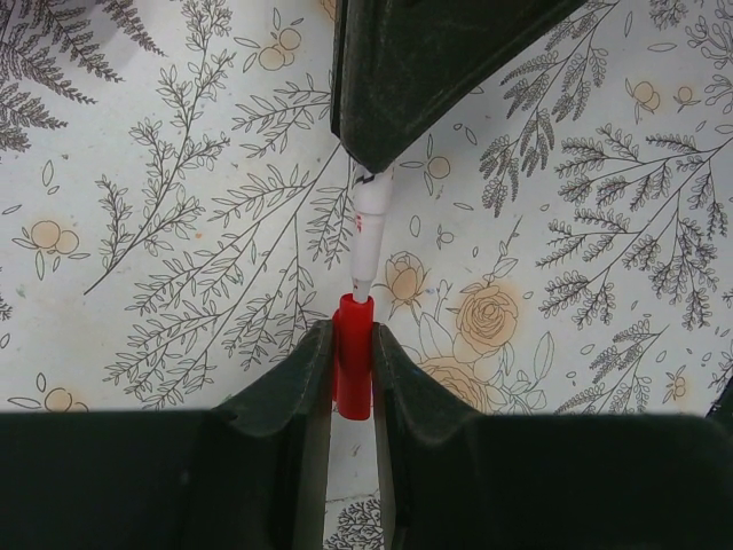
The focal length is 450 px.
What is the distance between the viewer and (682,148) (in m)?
0.197

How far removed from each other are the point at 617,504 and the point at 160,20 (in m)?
0.196

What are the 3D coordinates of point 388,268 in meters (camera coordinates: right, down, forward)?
(0.012, -0.004, 0.180)

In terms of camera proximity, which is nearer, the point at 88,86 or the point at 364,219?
the point at 364,219

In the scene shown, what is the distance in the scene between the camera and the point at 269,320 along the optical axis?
0.570ft

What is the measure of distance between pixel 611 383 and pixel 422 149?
131 millimetres

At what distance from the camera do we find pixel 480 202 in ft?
0.605

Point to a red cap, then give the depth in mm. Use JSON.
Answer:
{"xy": [353, 369], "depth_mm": 142}

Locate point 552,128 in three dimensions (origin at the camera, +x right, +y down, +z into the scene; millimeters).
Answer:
(82, -63, 188)

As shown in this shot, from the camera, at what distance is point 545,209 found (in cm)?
18.9

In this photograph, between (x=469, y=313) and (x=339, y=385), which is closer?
(x=339, y=385)

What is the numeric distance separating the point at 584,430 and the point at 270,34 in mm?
179

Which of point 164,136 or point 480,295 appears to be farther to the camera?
point 480,295

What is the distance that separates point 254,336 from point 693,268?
0.195 meters

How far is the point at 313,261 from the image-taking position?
175mm

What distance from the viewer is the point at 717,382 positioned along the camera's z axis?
0.669 feet

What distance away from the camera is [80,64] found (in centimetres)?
16.0

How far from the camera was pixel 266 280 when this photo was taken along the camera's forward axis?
173mm
